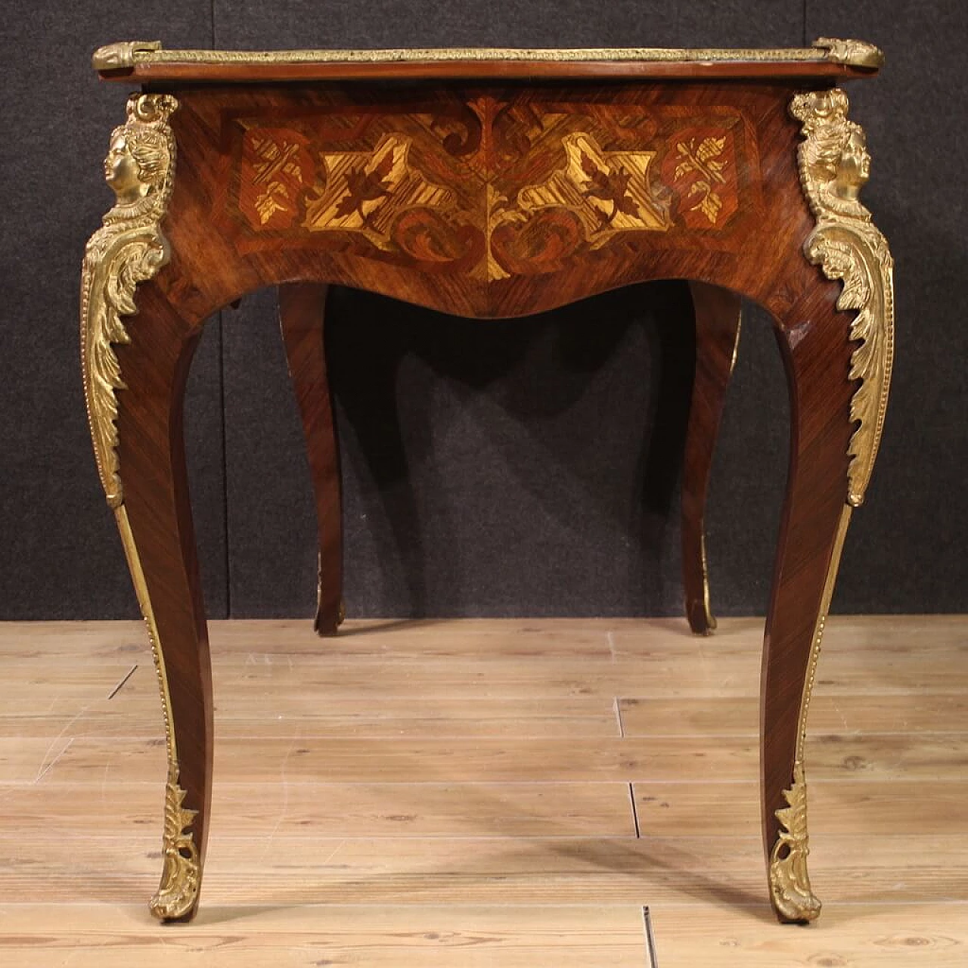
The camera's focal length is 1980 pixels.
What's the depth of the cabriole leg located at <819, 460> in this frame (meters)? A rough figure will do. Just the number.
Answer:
1.8
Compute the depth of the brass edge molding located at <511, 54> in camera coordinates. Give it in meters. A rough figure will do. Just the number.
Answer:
1.7
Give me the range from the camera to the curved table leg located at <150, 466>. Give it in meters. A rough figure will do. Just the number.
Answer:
1.8
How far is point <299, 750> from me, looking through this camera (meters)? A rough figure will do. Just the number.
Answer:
2.2
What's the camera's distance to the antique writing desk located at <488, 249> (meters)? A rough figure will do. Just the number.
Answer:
1.8
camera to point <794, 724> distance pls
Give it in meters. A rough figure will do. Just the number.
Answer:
1.9
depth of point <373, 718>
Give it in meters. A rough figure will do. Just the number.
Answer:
2.4
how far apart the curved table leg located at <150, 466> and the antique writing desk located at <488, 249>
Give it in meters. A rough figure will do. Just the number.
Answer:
0.4
